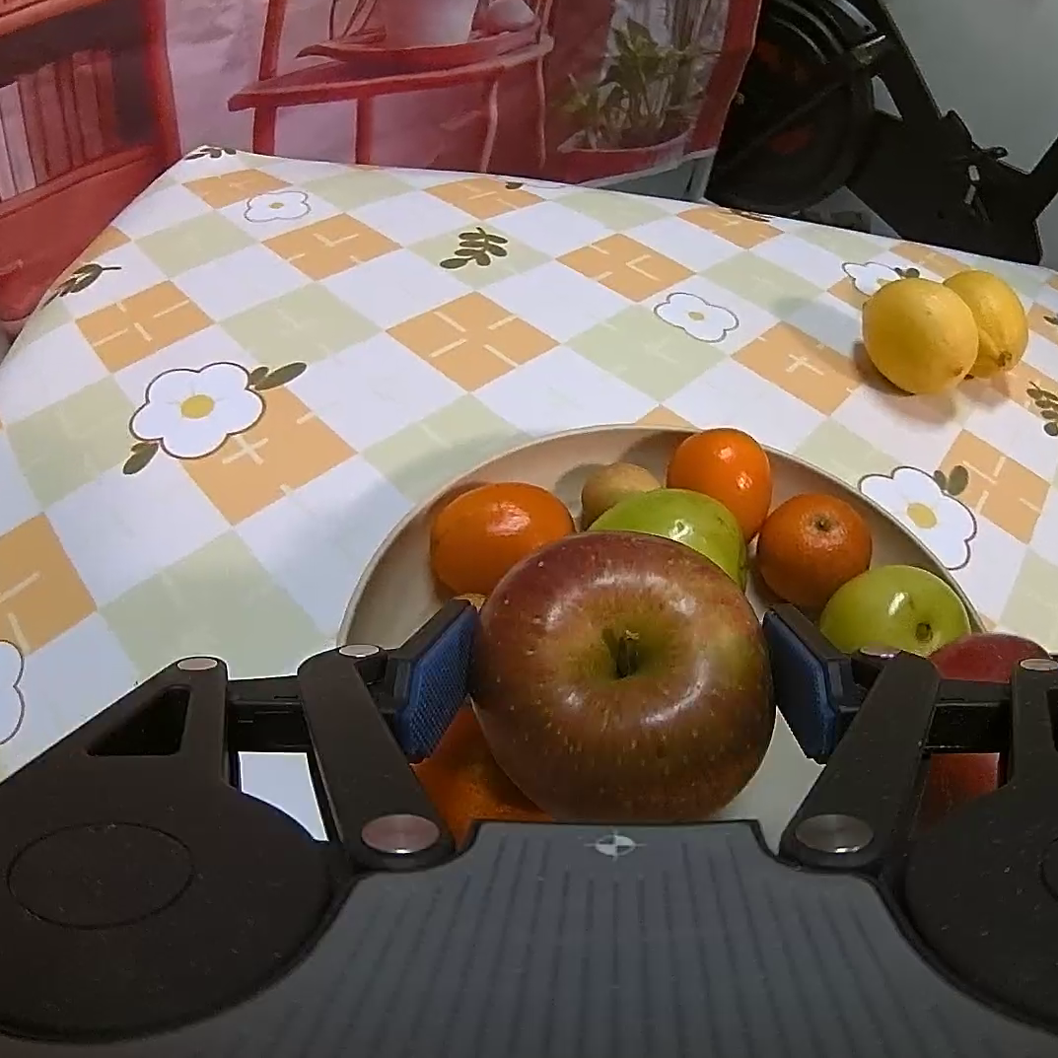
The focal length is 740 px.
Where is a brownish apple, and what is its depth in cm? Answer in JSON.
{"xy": [622, 686], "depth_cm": 12.0}
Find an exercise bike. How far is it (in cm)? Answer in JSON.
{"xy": [809, 129], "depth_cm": 132.8}
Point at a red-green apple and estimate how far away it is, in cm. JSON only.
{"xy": [989, 664], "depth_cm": 14.2}
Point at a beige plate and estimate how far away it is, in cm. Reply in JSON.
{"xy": [392, 601], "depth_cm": 19.6}
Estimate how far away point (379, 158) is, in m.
0.788
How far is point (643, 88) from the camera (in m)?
1.093
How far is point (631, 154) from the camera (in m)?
1.171
